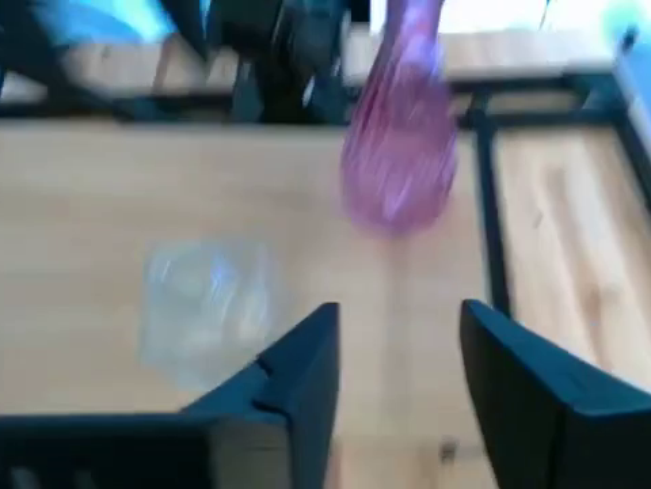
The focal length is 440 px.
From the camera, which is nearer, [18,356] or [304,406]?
[304,406]

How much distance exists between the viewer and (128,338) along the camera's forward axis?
0.253m

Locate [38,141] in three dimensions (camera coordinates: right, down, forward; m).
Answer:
(-0.205, -0.073, 0.330)

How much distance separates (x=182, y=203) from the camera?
0.294 meters

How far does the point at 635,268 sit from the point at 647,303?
0.118 feet

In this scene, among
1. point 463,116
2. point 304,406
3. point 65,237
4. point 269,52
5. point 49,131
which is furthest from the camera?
point 463,116

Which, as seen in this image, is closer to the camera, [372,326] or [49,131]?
[372,326]

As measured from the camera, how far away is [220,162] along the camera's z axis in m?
0.307

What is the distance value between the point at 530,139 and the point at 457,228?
280mm

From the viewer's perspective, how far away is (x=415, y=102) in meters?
0.219

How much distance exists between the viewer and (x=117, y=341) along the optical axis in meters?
0.253

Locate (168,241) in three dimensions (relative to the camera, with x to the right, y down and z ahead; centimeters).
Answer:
(-9.6, -0.2, 28.1)

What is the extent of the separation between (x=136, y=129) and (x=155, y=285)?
0.424 feet

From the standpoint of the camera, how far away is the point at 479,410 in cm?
8.9

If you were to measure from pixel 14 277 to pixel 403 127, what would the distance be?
0.810ft

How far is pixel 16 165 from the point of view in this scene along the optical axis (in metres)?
0.321

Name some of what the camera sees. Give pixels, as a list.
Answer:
- clear vase (201, 306)

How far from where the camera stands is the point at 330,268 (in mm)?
264
